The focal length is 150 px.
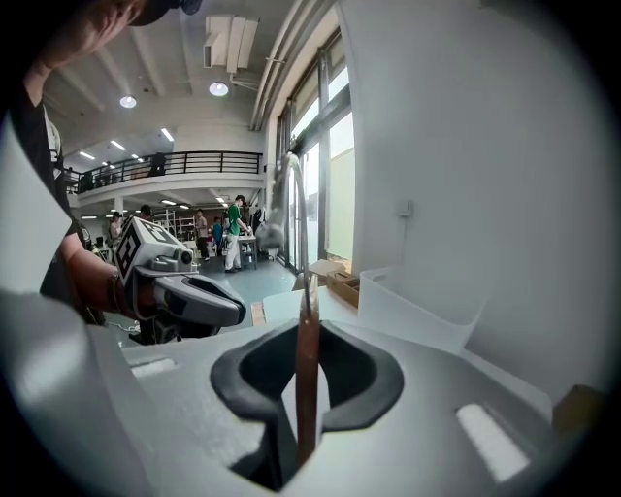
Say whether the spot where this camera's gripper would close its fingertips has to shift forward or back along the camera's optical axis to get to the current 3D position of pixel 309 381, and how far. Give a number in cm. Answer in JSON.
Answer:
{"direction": "back", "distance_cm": 3.8}

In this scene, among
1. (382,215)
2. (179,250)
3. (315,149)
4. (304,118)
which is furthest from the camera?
(304,118)

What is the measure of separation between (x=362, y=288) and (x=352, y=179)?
1477 millimetres

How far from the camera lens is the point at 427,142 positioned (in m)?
0.540

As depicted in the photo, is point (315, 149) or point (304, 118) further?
point (304, 118)

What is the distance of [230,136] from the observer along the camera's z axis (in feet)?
13.134

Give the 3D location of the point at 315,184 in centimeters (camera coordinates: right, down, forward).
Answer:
(7.9, -99.4, 227.5)

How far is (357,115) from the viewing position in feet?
2.915

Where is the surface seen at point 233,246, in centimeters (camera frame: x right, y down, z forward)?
(-174.2, -0.1, 306.7)

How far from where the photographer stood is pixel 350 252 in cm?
174.1

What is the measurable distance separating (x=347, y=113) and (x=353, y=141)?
3.145 feet

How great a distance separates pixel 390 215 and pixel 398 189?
16.1 cm

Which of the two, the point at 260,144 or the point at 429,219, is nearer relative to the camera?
the point at 429,219

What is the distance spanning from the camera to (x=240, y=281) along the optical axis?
275.5cm

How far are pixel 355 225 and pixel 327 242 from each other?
3.594ft

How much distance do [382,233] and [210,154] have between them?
580.7 centimetres

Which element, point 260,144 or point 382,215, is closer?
point 382,215

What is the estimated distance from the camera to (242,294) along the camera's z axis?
227.7 centimetres

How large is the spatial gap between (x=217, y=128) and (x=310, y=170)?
440.3 cm

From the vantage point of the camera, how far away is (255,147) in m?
4.490

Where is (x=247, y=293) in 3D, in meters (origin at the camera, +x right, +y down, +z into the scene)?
(-1.071, 0.808, 2.314)

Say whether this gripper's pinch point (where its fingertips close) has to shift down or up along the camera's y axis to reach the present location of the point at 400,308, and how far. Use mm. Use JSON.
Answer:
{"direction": "down", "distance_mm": 107}

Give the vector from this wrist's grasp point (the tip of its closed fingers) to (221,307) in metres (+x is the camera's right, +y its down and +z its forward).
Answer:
(-0.080, 0.007, 0.017)

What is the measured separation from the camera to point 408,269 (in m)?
0.725

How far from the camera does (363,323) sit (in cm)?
47.9

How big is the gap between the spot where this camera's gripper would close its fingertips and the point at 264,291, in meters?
2.569

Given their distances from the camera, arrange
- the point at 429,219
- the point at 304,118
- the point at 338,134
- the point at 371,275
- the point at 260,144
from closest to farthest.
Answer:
the point at 371,275
the point at 429,219
the point at 338,134
the point at 304,118
the point at 260,144
